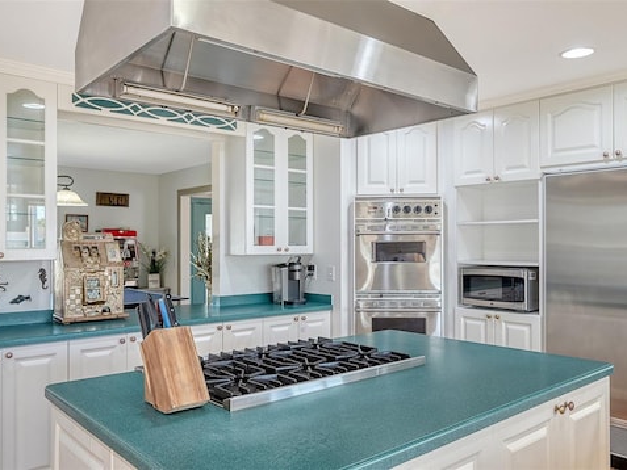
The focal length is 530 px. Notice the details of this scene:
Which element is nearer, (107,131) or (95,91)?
(95,91)

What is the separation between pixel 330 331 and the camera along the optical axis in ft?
13.4

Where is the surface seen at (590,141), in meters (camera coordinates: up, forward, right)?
(0.59, 3.30, 1.74)

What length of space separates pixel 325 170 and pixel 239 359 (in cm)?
244

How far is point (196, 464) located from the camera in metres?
1.13

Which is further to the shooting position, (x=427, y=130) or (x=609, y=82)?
(x=427, y=130)

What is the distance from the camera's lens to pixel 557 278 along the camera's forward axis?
3.46 metres

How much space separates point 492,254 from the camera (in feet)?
13.6

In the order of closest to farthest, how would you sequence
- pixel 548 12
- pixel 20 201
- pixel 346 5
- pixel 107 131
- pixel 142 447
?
pixel 142 447 < pixel 346 5 < pixel 548 12 < pixel 20 201 < pixel 107 131

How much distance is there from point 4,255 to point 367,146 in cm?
250

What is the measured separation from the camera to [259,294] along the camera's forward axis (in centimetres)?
429

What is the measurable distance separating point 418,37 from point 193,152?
4.66 metres

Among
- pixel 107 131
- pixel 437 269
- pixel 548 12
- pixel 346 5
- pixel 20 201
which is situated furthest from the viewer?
pixel 107 131

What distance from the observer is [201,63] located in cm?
161

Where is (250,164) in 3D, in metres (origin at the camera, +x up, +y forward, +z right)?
(0.53, 3.97, -0.47)

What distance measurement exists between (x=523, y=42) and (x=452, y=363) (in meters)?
1.75

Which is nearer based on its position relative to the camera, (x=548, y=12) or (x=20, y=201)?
(x=548, y=12)

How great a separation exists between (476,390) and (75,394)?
1254 millimetres

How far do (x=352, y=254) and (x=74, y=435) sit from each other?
8.73 feet

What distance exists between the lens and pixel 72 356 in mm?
2945

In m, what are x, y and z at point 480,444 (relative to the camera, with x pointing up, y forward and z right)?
(-0.59, 1.48, 0.47)

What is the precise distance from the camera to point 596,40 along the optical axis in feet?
8.90

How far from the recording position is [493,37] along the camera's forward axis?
8.81 feet
